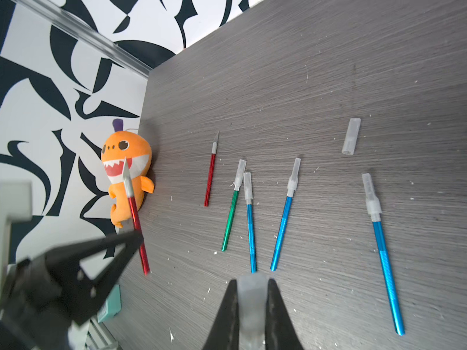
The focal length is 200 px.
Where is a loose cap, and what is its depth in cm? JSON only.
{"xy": [351, 135], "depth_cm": 23.5}
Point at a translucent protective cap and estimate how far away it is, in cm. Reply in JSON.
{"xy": [252, 303], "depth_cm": 8.0}
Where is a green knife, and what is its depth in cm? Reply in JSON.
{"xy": [230, 218], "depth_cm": 32.6}
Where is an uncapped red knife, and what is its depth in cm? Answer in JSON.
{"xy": [210, 178], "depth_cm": 37.6}
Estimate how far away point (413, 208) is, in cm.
19.3
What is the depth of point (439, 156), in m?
0.188
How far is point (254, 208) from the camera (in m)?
0.309
